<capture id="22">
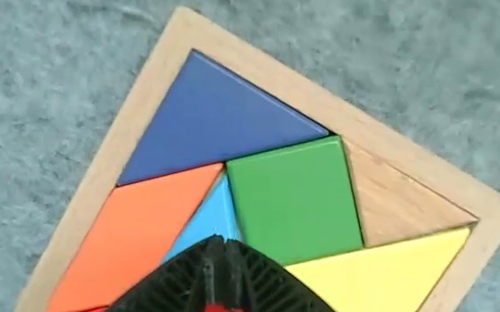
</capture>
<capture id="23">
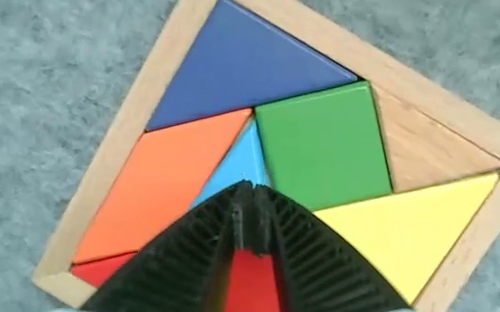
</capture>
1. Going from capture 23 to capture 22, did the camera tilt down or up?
up
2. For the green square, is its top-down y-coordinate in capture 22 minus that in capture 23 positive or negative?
positive
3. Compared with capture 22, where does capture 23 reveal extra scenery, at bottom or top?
bottom
